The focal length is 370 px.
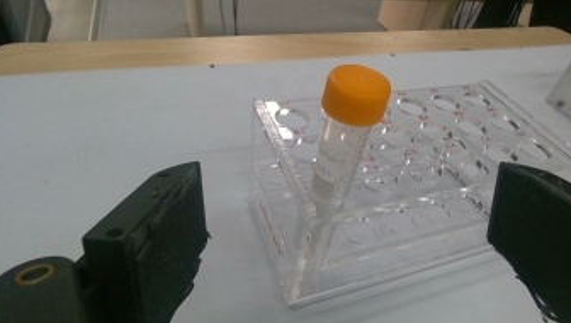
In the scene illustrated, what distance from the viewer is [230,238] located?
21.3 centimetres

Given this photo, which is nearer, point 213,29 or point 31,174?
point 31,174

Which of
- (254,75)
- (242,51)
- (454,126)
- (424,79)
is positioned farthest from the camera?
(242,51)

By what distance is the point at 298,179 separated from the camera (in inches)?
5.99

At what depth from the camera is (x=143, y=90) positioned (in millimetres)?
313

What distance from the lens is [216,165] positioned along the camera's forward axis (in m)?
0.26

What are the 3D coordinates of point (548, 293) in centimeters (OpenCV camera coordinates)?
(5.8, 2.9, 7.6)

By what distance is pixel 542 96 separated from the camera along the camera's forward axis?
37.9 centimetres

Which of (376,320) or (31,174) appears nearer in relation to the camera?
(376,320)

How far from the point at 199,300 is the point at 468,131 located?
166 millimetres

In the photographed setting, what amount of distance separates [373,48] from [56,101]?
349 mm

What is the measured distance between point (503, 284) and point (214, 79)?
0.899 ft

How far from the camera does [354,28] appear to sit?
7.335 feet

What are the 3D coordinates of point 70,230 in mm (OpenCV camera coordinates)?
(-118, 38, 209)

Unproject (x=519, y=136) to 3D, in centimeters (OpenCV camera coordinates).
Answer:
(12.8, -1.4, 19.3)

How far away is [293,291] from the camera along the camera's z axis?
0.18 meters

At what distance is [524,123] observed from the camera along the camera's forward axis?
202mm

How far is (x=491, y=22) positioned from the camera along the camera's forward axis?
138.2 cm

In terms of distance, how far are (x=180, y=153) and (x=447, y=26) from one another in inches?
72.02

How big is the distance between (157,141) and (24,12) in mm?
1483

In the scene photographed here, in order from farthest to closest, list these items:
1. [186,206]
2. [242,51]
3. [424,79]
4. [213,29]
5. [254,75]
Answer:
[213,29] → [242,51] → [424,79] → [254,75] → [186,206]

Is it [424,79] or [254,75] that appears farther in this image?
[424,79]

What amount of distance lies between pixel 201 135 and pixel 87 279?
217 mm
